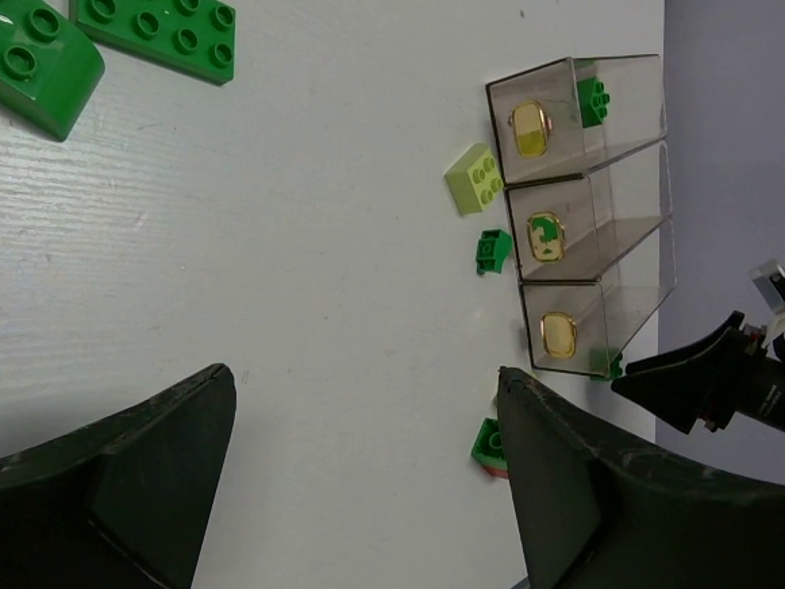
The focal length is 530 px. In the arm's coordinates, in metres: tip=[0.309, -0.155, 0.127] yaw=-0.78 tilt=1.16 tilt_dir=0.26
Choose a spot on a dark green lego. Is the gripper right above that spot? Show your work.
Dark green lego: pixel (179, 29)
Where the gripper would land: (168, 361)
Error right in the picture: about -0.006 m (measured parallel to the ground, though from here the point appears right of the landing spot)
Error up in the picture: about 0.137 m
Picture right, in the arm's axes = (cos(yaw), sin(yaw)) = (cos(-0.78), sin(-0.78)) = (0.711, -0.703)
Picture up, in the arm's axes = (-sin(yaw), cos(yaw)) = (0.703, 0.711)
Move = error right * picture right + error up * picture up = -0.006 * (0.711, -0.703) + 0.137 * (0.703, 0.711) = (0.092, 0.102) m
New position = tip + move = (0.309, -0.155) + (0.092, 0.102) = (0.401, -0.053) m
Distance to move = sqrt(0.092^2 + 0.102^2) = 0.137 m
Lined up (within 0.02 m)? 0.137 >= 0.02, so no
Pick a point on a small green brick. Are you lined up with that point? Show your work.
Small green brick: pixel (476, 184)
Where the gripper would land: (168, 361)
Error right in the picture: about 0.199 m
Error up in the picture: about 0.112 m
Picture right, in the arm's axes = (cos(yaw), sin(yaw)) = (cos(-0.78), sin(-0.78)) = (0.711, -0.703)
Picture up, in the arm's axes = (-sin(yaw), cos(yaw)) = (0.703, 0.711)
Move = error right * picture right + error up * picture up = 0.199 * (0.711, -0.703) + 0.112 * (0.703, 0.711) = (0.220, -0.060) m
New position = tip + move = (0.309, -0.155) + (0.220, -0.060) = (0.529, -0.215) m
Distance to move = sqrt(0.220^2 + (-0.060)^2) = 0.228 m
Lined up (within 0.02 m)? 0.228 >= 0.02, so no
